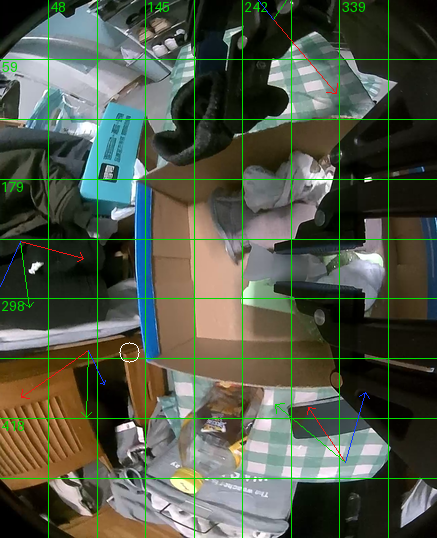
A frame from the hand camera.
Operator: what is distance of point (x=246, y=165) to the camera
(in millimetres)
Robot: 214
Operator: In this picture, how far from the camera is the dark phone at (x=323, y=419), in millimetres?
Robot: 225
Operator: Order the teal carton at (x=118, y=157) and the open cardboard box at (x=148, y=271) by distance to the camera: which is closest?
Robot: open cardboard box
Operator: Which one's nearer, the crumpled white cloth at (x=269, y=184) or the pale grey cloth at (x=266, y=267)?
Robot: pale grey cloth
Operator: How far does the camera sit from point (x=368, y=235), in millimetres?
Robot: 198
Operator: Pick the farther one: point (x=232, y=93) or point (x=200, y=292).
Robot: point (x=200, y=292)
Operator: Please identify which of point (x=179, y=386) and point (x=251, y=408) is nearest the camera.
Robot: point (x=251, y=408)
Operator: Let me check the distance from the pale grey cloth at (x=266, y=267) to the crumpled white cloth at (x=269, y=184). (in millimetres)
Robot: 101
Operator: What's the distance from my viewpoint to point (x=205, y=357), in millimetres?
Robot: 228
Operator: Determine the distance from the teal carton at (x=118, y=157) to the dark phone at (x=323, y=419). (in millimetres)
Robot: 699
